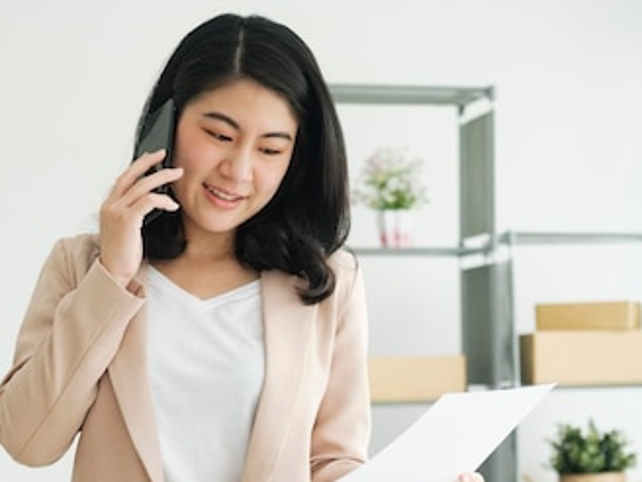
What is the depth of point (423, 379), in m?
4.11
